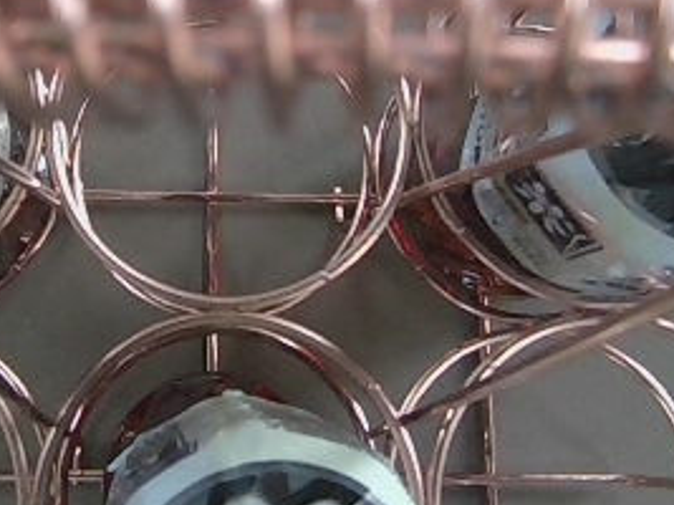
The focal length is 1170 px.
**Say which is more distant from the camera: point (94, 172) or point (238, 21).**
point (94, 172)

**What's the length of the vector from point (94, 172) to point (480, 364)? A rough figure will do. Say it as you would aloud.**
fourteen centimetres

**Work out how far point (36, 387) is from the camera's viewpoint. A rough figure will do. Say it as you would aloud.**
thirty-seven centimetres

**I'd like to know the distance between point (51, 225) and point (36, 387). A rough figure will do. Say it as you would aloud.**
five centimetres

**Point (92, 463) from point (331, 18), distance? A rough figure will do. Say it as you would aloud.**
thirty centimetres

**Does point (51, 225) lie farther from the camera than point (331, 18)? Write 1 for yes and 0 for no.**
1

